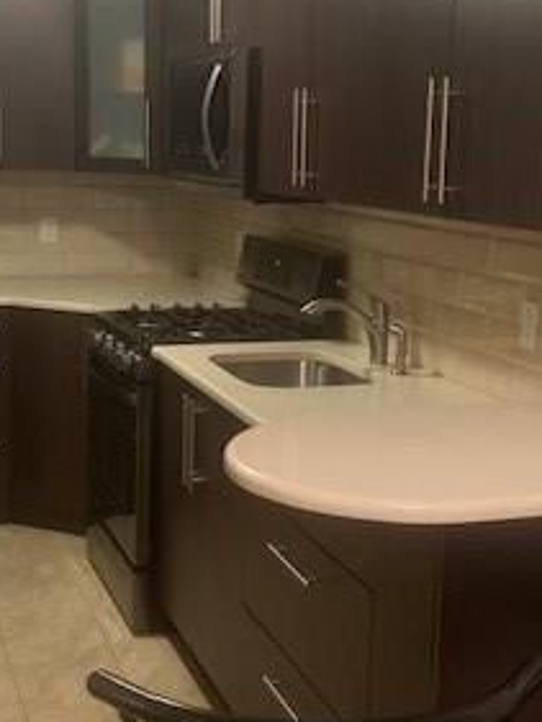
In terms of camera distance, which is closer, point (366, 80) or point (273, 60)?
point (366, 80)

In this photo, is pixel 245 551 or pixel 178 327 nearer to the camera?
pixel 245 551

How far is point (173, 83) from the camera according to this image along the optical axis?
402cm

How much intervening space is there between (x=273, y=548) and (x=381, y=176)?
0.86m

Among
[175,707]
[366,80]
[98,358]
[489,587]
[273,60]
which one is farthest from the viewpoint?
[98,358]

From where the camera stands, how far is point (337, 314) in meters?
3.66

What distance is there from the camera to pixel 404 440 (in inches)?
80.2

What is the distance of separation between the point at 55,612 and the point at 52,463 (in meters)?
0.73

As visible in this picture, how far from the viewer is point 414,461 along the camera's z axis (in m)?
1.89

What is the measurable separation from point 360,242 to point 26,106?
1.58m

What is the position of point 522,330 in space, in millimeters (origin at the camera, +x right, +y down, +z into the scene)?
(564, -69, 2728)

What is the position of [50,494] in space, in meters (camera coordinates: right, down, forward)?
(-0.81, 0.49, 4.42)

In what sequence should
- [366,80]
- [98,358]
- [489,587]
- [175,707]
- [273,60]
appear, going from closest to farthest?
[175,707] < [489,587] < [366,80] < [273,60] < [98,358]

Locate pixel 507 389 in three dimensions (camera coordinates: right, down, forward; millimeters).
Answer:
(543, 65, 2797)

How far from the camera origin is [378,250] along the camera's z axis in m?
3.43

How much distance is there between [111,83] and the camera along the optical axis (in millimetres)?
4470

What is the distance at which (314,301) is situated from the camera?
138 inches

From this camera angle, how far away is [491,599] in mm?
1952

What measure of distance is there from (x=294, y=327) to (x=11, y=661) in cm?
128

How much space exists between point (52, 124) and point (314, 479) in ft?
10.0

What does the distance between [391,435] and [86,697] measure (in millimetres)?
1573

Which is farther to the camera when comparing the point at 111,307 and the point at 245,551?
the point at 111,307

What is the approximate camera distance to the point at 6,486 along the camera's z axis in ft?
14.8
